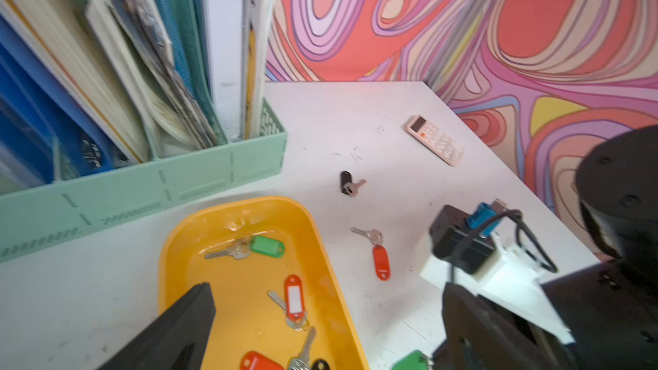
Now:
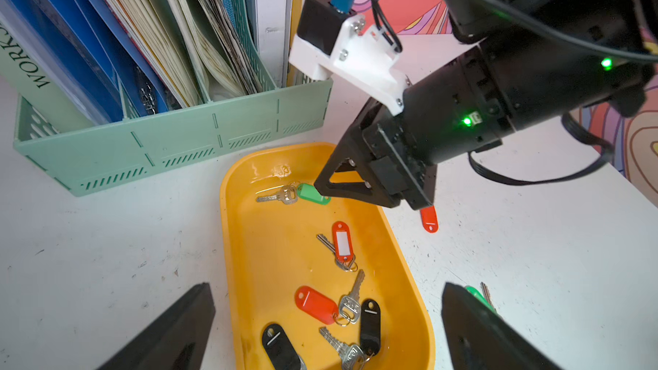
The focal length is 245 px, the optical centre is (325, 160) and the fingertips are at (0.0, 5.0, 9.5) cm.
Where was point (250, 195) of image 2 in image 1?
[197, 252]
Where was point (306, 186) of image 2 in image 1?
[260, 238]
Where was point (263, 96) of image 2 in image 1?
[215, 151]
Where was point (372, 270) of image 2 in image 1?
[324, 326]
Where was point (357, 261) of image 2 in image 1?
[308, 318]
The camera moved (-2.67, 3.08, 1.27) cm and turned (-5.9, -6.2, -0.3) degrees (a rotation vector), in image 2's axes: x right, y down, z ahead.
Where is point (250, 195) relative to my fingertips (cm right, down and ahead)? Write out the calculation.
Same point in image 1: (197, 252)
Lens distortion: small, but non-square pixels can throw off triangulation
Estimated depth ≈ 31.6 cm
Right of the camera ≈ -9.7 cm
Down from the camera ≈ 4.2 cm
From the fingertips = (right, down, depth) - fingertips = (-9.7, 4.2, 31.6) - (0.0, 5.0, 9.5) = (-9.7, -0.8, 22.1) cm
Between the fingers? no
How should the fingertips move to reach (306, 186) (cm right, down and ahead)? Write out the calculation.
Same point in image 1: (260, 238)
Lens distortion: small, but non-square pixels can throw off triangulation
Estimated depth ≈ 33.8 cm
Right of the camera ≈ -2.6 cm
Down from the camera ≈ 3.3 cm
From the fingertips = (right, down, depth) - fingertips = (-2.6, 3.3, 33.8) - (0.0, 5.0, 9.5) = (-2.6, -1.7, 24.3) cm
Between the fingers? no
